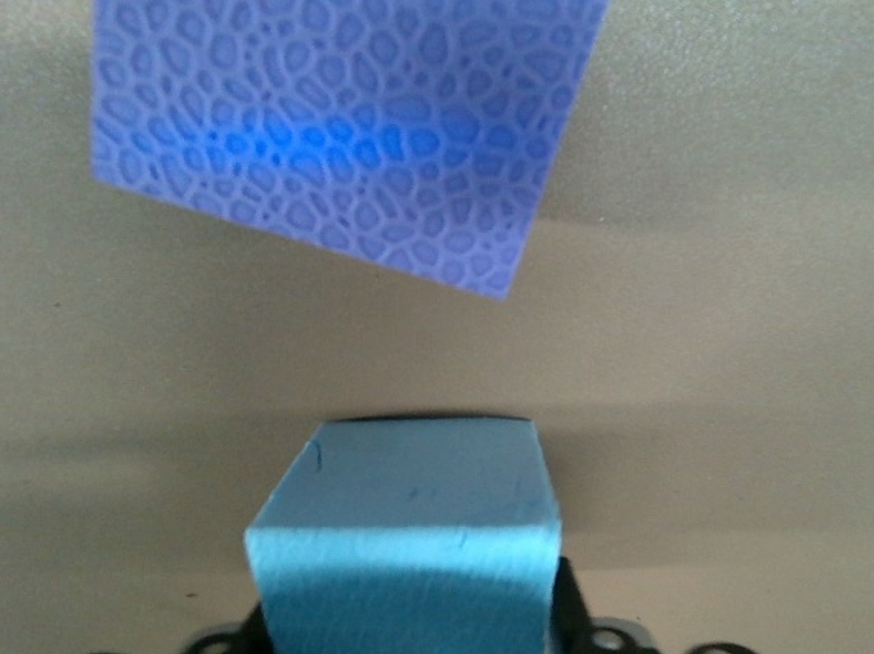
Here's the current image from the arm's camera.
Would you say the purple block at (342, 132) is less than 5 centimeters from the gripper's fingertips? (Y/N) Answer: N.
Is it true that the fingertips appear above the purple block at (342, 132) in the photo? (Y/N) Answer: N.
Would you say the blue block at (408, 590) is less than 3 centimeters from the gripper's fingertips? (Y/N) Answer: N.
